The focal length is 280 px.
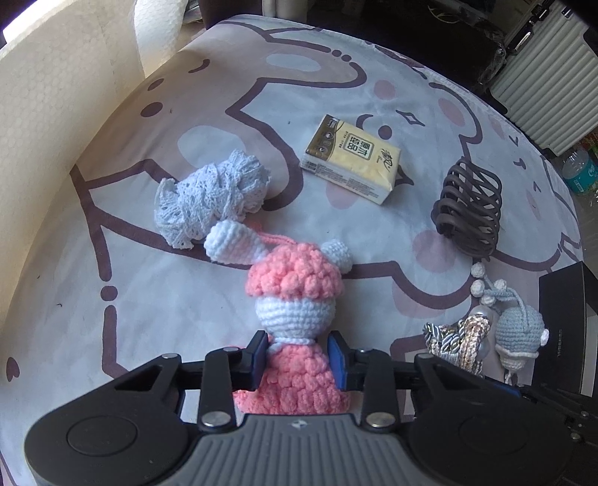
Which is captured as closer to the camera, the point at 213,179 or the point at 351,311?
the point at 213,179

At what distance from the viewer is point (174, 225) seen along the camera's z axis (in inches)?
6.24

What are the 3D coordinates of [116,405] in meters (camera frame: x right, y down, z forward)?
(-0.049, 0.035, 0.057)

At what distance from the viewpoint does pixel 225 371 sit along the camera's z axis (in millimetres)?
86

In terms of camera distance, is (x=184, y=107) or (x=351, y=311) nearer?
(x=351, y=311)

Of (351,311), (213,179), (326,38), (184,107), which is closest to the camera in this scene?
(213,179)

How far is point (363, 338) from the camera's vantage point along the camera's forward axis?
190mm

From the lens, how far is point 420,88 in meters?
0.29

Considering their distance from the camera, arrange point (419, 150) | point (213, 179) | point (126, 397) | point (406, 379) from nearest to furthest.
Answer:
point (126, 397) → point (406, 379) → point (213, 179) → point (419, 150)

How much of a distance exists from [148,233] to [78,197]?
95mm

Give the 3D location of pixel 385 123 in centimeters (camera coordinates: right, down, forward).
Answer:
(9.1, -15.9, 25.4)

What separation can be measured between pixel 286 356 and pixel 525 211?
36.0 cm

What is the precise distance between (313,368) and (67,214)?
23.9cm

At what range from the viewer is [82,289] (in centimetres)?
16.6

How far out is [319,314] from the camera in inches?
5.79

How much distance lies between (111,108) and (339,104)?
251 millimetres

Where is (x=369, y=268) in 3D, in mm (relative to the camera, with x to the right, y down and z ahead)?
(52, -4, 204)

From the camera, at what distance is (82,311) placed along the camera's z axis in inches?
6.37

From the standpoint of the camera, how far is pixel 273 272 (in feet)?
0.48

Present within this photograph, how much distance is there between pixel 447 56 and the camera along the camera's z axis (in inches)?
17.91

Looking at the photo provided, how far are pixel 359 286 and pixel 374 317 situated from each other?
2.5 cm

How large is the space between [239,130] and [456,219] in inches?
7.69

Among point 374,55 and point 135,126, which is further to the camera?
point 374,55
